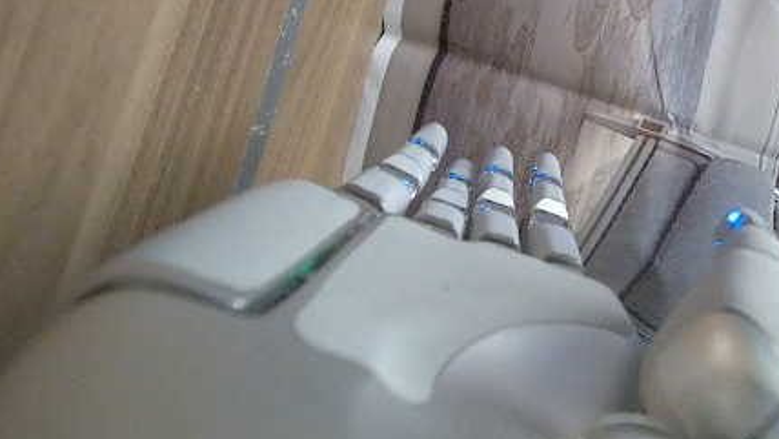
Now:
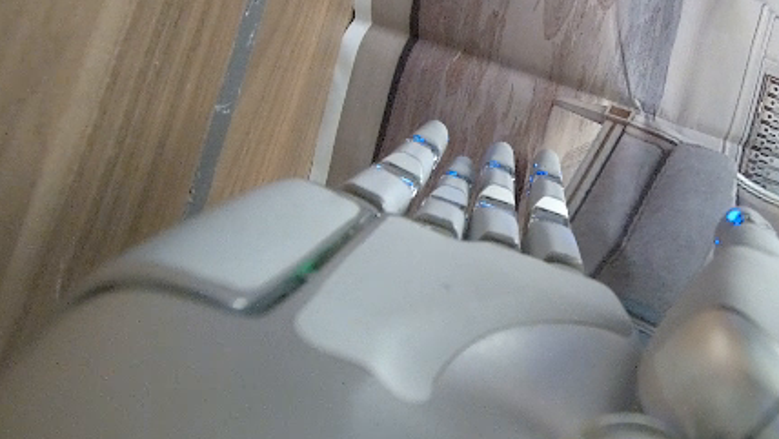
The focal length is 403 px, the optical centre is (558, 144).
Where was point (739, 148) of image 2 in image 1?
[777, 162]
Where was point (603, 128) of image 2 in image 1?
[635, 143]
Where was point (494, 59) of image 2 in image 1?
[524, 72]
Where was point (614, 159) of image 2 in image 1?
[646, 174]
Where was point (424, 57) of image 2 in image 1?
[454, 71]
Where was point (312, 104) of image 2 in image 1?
[343, 120]
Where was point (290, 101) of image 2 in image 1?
[322, 118]
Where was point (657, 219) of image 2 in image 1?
[691, 237]
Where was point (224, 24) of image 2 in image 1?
[262, 46]
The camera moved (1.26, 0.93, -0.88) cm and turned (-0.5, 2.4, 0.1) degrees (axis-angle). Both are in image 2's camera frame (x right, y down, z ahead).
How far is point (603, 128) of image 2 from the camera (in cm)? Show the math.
Same point in image 1: (635, 143)
Lens distortion: small
Corrected for the turn = (635, 143) rotated by (0.5, -2.4, -0.1) degrees = (618, 139)
Parallax in x = 618 - 603 = 15 px
Pixels from centre = 618 - 558 = 60 px
Depth = (focal length × move right - pixels from centre × move ahead) / parallax = (403 × 1.26 - 60 × (-0.88)) / 15 = (507.78 - (-52.8)) / 15 = 560.58 / 15 = 37.4 cm
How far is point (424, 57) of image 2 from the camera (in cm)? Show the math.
Same point in image 1: (454, 71)
Lens distortion: small
Corrected for the turn = (454, 71) rotated by (0.5, -2.4, -0.1) degrees = (435, 67)
Parallax in x = 435 - 424 = 11 px
Pixels from centre = 435 - 558 = -123 px
Depth = (focal length × move right - pixels from centre × move ahead) / parallax = (403 × 1.26 - (-123) × (-0.88)) / 11 = (507.78 - 108.24) / 11 = 399.54 / 11 = 36.3 cm
